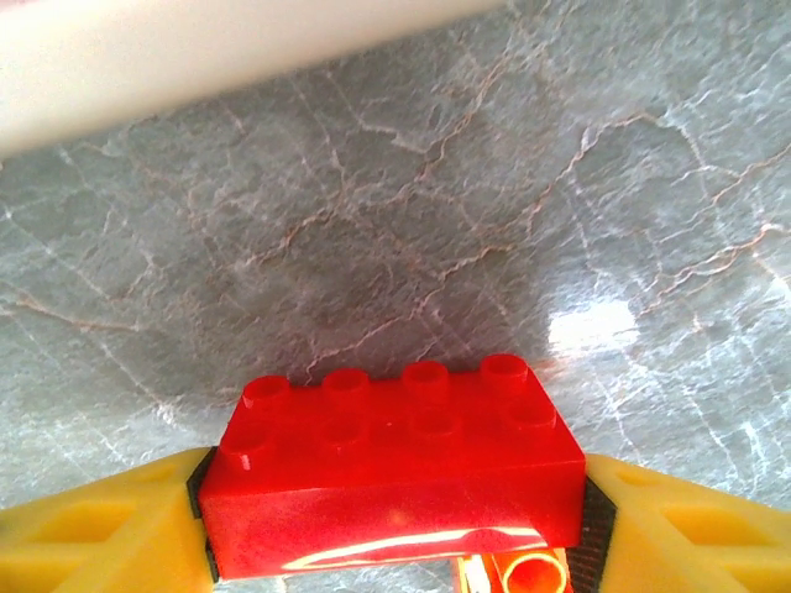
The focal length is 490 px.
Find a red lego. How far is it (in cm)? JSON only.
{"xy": [433, 462], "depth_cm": 8.0}
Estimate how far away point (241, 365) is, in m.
0.10
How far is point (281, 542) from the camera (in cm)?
8.0
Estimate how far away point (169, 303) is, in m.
0.10
